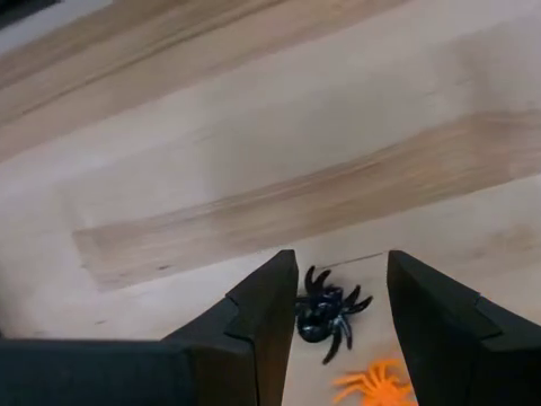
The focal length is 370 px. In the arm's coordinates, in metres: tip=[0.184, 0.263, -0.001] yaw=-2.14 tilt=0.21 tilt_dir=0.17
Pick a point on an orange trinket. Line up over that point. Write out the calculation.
Orange trinket: pixel (377, 382)
Going straight down, the gripper lands at: (348, 262)
Gap right in the picture ~ 0.010 m
Gap up in the picture ~ -0.043 m
Picture right, in the arm's axes = (cos(yaw), sin(yaw)) = (cos(-2.14), sin(-2.14)) = (-0.539, -0.842)
Picture up, in the arm's axes = (-sin(yaw), cos(yaw)) = (0.842, -0.539)
Move = gap right * picture right + gap up * picture up = 0.010 * (-0.539, -0.842) + (-0.043) * (0.842, -0.539) = (-0.042, 0.015) m
Goal = tip + move = (0.184, 0.263) + (-0.042, 0.015) = (0.142, 0.278) m
Distance to move = sqrt((-0.042)**2 + 0.015**2) = 0.045 m
Lined up to begin with (within 0.02 m)? 0.045 >= 0.02, so no
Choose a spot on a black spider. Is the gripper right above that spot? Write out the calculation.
Black spider: pixel (327, 312)
Going straight down, the gripper lands at: (348, 262)
Gap right in the picture ~ -0.007 m
Gap up in the picture ~ -0.017 m
Picture right, in the arm's axes = (cos(yaw), sin(yaw)) = (cos(-2.14), sin(-2.14)) = (-0.539, -0.842)
Picture up, in the arm's axes = (-sin(yaw), cos(yaw)) = (0.842, -0.539)
Move = gap right * picture right + gap up * picture up = -0.007 * (-0.539, -0.842) + (-0.017) * (0.842, -0.539) = (-0.011, 0.015) m
Goal = tip + move = (0.184, 0.263) + (-0.011, 0.015) = (0.173, 0.278) m
Distance to move = sqrt((-0.011)**2 + 0.015**2) = 0.019 m
Lined up (within 0.02 m)? 0.019 < 0.02, so yes
